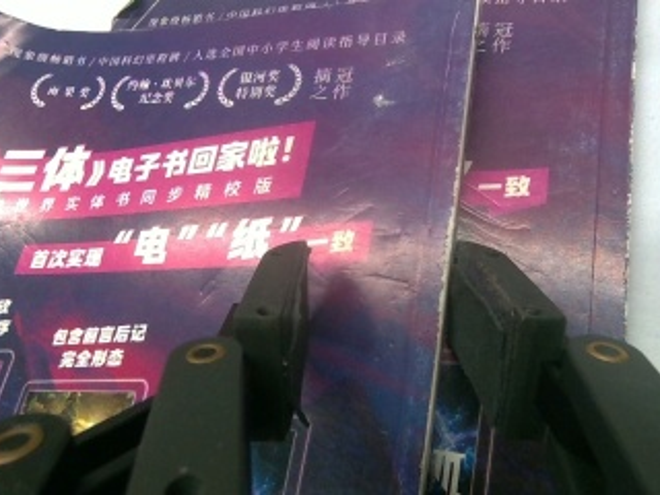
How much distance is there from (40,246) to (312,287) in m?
0.09

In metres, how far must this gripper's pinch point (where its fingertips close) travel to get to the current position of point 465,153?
0.04

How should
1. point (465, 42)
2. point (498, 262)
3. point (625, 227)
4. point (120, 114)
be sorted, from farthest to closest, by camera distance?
point (120, 114), point (465, 42), point (625, 227), point (498, 262)

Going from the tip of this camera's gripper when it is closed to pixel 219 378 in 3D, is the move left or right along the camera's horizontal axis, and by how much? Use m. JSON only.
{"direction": "left", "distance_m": 0.027}

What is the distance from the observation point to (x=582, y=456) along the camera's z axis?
0.06 meters

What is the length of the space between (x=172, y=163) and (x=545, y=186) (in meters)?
0.10

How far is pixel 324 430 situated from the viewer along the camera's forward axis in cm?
8.8

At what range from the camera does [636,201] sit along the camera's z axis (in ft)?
0.36

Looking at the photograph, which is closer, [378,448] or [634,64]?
[378,448]

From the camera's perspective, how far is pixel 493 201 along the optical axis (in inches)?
4.64

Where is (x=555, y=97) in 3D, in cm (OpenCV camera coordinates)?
(6.2, -4.1, 12.1)

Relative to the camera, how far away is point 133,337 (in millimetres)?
108

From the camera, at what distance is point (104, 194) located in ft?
0.45

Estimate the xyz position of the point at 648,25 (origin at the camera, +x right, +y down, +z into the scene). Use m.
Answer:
(0.089, -0.062, 0.122)

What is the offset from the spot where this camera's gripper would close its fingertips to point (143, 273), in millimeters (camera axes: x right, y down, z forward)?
(-60, 0, 5)

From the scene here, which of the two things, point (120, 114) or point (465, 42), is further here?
point (120, 114)

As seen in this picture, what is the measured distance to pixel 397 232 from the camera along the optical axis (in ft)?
0.32

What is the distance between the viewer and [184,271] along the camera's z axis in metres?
0.11

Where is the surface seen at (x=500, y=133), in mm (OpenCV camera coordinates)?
(47, -32, 123)

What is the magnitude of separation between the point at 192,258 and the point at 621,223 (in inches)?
4.18

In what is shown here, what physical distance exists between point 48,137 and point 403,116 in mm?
127

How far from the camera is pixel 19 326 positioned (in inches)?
4.81

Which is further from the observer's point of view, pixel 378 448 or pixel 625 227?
pixel 625 227

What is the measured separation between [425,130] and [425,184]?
1.7 cm

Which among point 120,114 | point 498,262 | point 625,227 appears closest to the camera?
point 498,262

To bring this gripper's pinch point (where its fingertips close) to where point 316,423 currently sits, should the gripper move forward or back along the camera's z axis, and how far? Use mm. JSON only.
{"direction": "back", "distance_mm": 24}

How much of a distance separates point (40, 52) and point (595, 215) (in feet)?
0.68
